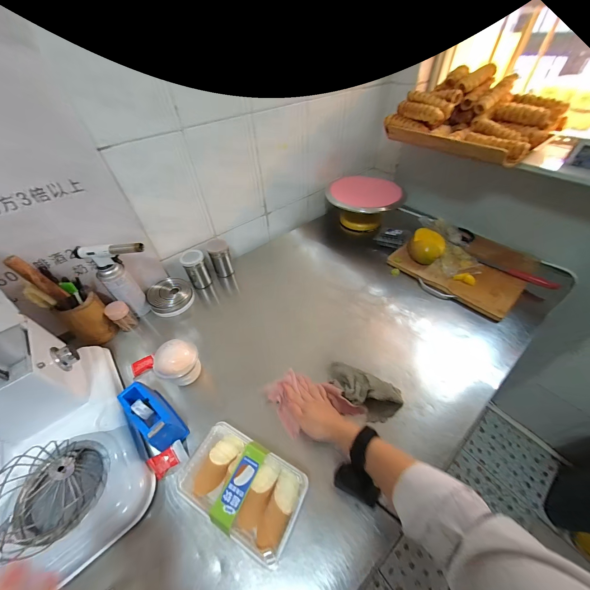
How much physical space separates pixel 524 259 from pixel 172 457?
1.101m

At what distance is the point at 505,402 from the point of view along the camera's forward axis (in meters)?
1.259

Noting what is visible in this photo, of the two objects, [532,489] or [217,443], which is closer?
[217,443]

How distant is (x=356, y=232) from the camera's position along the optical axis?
3.215ft

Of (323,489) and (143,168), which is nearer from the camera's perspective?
(323,489)

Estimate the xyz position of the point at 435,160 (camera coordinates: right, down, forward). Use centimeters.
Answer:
(53.0, -50.5, 93.8)

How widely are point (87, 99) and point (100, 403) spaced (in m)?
0.593

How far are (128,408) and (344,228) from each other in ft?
2.906

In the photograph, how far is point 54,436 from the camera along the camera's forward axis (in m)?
0.484

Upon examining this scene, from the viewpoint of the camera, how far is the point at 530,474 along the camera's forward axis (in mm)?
1055

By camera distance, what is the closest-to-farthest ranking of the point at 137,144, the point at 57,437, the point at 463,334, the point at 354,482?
the point at 354,482 → the point at 57,437 → the point at 137,144 → the point at 463,334

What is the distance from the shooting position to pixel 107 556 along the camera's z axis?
0.401 metres

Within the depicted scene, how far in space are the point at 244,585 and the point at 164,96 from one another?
0.908 meters

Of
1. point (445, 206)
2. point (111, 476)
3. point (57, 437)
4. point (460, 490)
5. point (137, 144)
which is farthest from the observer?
point (445, 206)

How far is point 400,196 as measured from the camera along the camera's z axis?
2.858ft

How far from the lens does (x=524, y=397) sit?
1.165 metres

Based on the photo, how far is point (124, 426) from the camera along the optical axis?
493 millimetres

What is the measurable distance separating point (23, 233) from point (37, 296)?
5.32 inches

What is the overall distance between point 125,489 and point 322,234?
3.104 ft

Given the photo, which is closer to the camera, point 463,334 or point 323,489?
point 323,489

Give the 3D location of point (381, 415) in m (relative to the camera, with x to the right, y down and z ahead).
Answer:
(0.183, 0.254, 0.526)

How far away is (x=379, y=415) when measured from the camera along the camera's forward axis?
526 mm

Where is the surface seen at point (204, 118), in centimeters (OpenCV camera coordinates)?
(-22.1, -42.8, 60.4)
